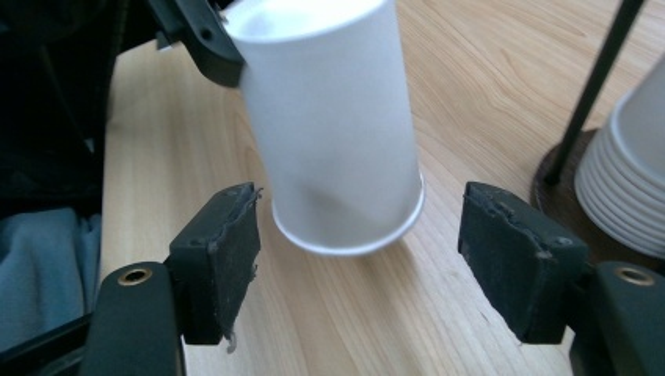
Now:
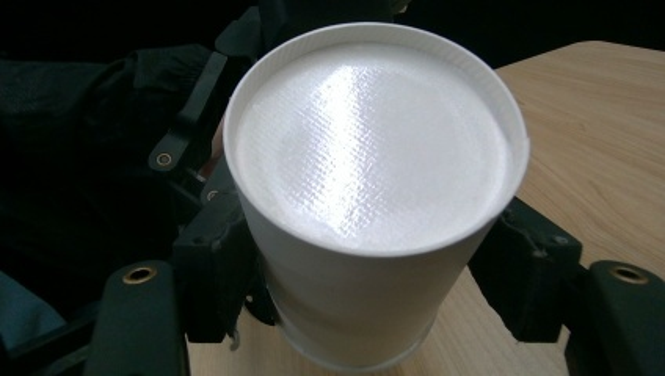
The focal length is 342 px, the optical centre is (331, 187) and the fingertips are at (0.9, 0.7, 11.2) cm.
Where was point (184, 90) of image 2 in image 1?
out of view
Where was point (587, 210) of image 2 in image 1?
[496, 78]
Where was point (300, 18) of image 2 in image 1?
out of view
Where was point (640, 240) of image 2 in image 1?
[535, 102]
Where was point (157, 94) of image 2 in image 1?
out of view
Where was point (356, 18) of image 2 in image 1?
out of view
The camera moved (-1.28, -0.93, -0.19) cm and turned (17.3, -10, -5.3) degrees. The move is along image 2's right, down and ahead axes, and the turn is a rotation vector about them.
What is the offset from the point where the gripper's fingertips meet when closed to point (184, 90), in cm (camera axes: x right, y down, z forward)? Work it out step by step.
Same point in image 1: out of view, so can't triangulate
Estimated depth ≈ 28.9 cm
Right of the camera = (x − centre x) × depth / focal length = (184 − 331) × 28.9 / 342 = -12.4 cm
Down from the camera = (y − centre y) × depth / focal length = (90 − 187) × 28.9 / 342 = -8.2 cm
Offset = (right, down, depth) − fingertips = (-12.4, -8.2, 28.9) − (0.9, 0.7, 11.2) = (-13.3, -8.9, 17.7) cm
Is that point where the fingertips would close? no
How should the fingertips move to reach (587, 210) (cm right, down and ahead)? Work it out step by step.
Same point in image 1: (496, 78)
Lens distortion: small, but the shift is too small to rely on once the turn is undone
Estimated depth ≈ 25.2 cm
Right of the camera = (x − centre x) × depth / focal length = (587 − 331) × 25.2 / 342 = 18.9 cm
Down from the camera = (y − centre y) × depth / focal length = (210 − 187) × 25.2 / 342 = 1.7 cm
Offset = (right, down, depth) − fingertips = (18.9, 1.7, 25.2) − (0.9, 0.7, 11.2) = (18.0, 1.0, 14.0) cm
Is that point where the fingertips would close? no
